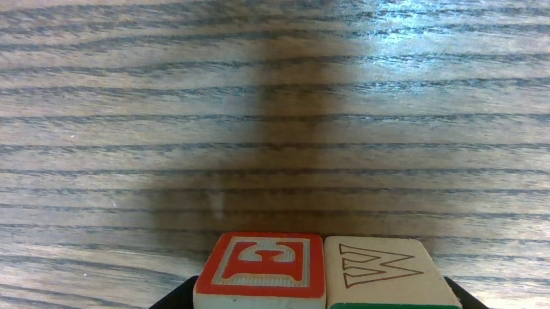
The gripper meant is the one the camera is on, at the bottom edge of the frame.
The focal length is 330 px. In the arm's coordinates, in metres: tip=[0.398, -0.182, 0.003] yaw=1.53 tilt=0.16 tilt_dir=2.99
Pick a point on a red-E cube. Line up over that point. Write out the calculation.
Red-E cube: pixel (261, 290)
Going straight down, the gripper lands at: (308, 295)
Offset right in the image ≈ -0.012 m
Offset up in the image ≈ 0.015 m
Image right, in the arm's axes = (cos(yaw), sin(yaw)) = (cos(1.53), sin(1.53)) = (0.041, 0.999)
Image up, in the arm's axes = (-sin(yaw), cos(yaw)) = (-0.999, 0.041)
Move = offset right × image right + offset up × image up = -0.012 × (0.041, 0.999) + 0.015 × (-0.999, 0.041) = (-0.015, -0.011) m
Target = tip + move = (0.398, -0.182) + (-0.015, -0.011) = (0.383, -0.193) m
Distance to move = √((-0.015)² + (-0.011)²) = 0.019 m
Lined up already (within 0.02 m)? 0.019 < 0.02, so yes
